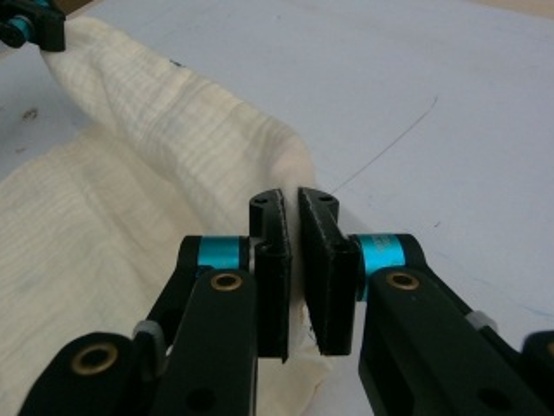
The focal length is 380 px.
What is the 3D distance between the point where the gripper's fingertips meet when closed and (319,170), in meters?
0.130

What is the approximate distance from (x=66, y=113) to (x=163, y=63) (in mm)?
176

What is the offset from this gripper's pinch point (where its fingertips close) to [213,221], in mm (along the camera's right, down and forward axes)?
(-31, 0, 63)

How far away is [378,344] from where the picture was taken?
0.231ft

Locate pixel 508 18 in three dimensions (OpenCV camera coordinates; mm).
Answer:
(170, -141, 290)

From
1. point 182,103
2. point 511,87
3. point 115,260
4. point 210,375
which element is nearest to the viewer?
point 210,375

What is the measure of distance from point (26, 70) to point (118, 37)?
26.1cm

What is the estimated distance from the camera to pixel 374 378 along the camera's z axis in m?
0.072

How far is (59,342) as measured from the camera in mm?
200

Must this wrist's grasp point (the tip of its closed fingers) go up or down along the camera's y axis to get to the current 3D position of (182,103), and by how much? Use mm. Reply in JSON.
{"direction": "up", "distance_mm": 65}

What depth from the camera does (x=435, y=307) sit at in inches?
2.52

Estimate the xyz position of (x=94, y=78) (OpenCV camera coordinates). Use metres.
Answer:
(-0.120, -0.085, 0.239)

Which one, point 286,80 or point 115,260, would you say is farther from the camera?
point 286,80

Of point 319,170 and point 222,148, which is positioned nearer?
point 222,148

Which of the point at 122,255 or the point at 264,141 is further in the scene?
the point at 122,255

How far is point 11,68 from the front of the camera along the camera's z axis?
0.435 m

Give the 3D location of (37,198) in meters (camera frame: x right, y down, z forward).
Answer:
(-0.185, -0.007, 0.277)

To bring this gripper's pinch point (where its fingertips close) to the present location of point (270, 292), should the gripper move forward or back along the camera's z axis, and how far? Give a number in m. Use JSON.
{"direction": "back", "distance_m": 0.035}

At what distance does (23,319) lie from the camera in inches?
8.40

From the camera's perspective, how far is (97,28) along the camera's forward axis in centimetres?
25.2

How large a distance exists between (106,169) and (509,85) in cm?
28.5

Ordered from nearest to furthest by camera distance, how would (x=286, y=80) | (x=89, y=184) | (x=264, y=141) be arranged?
(x=264, y=141) → (x=89, y=184) → (x=286, y=80)

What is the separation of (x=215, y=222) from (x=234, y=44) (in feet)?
0.789

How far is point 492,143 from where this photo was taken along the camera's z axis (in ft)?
0.736

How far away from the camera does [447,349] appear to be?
5.5cm

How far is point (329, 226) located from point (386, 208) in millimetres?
133

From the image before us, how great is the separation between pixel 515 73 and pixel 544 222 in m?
0.117
